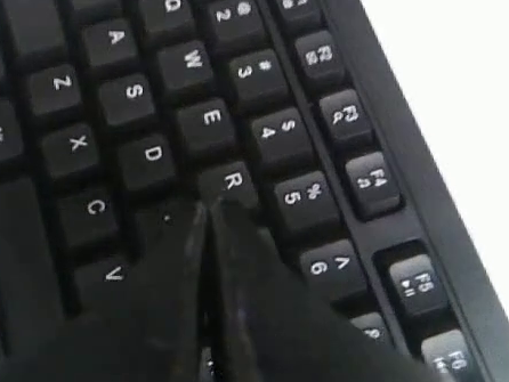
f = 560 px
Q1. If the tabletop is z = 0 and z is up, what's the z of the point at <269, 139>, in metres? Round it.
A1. 0.02

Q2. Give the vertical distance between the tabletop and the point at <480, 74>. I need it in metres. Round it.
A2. 0.00

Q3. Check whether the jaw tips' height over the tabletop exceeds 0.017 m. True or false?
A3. true

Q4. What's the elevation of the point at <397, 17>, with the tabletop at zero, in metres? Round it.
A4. 0.00

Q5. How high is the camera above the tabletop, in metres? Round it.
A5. 0.17

